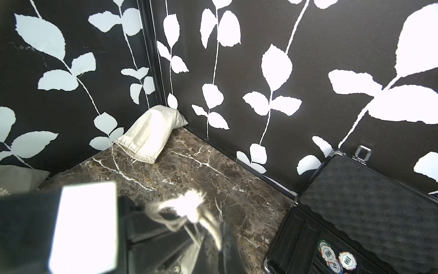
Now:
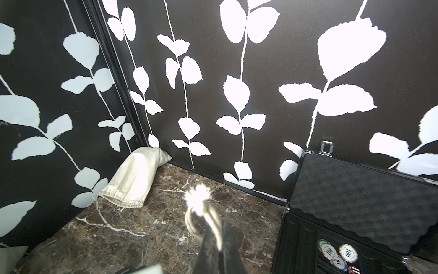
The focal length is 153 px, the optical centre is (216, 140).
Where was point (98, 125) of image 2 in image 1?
[121, 71]
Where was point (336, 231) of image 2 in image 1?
[341, 237]
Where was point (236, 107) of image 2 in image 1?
[270, 85]
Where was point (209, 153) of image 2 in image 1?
[227, 127]
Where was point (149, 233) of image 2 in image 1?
[157, 189]
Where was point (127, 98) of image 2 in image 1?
[153, 49]
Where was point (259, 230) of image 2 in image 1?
[261, 215]
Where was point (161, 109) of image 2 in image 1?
[187, 69]
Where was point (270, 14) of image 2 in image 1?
out of view
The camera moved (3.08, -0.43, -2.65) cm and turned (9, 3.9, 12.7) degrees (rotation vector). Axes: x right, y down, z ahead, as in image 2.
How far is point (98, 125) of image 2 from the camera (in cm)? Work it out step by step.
Match in image 1: (121, 71)
Lens distortion: small, but non-square pixels can throw off triangulation
Depth ~ 61.3 cm
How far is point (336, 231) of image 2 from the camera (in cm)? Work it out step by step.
Match in image 1: (341, 237)
Lens distortion: small, but non-square pixels can throw off triangulation
Depth ~ 45.1 cm
